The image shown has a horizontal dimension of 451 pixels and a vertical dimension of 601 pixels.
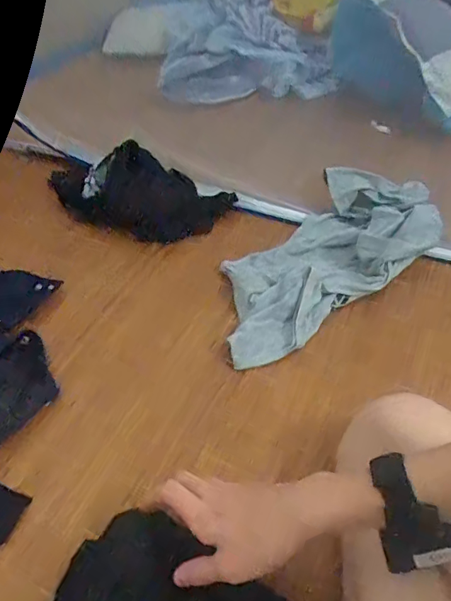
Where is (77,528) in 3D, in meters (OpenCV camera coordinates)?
(-0.150, 0.231, 0.486)

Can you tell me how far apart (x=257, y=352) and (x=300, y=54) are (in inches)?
33.47

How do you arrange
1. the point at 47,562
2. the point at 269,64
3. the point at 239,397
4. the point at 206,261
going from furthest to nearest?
the point at 269,64 → the point at 206,261 → the point at 239,397 → the point at 47,562

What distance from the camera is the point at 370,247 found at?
0.68 meters

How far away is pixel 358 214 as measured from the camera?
0.77 metres

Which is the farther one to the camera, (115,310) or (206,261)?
(206,261)

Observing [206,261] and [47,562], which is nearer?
[47,562]

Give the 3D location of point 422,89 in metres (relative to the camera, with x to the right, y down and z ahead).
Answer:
(0.365, -0.391, 0.887)

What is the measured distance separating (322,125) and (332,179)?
0.45m

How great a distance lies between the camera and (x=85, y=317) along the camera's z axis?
2.182 feet

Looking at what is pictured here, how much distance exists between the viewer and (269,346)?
2.062ft

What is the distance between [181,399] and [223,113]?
0.90 metres

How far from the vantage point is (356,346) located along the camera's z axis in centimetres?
65.1

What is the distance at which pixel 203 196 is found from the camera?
0.81 meters

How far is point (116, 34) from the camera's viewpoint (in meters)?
1.41

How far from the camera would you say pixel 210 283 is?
28.25 inches

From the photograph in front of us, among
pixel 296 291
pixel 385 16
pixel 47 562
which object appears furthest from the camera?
pixel 385 16

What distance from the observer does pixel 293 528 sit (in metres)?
0.36

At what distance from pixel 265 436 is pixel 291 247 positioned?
0.986 feet

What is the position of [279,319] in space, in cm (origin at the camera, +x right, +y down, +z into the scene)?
(7.4, 2.5, 64.9)

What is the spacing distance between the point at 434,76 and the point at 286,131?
44.4 centimetres

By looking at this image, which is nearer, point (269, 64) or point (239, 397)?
point (239, 397)

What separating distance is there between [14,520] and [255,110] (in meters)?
1.07
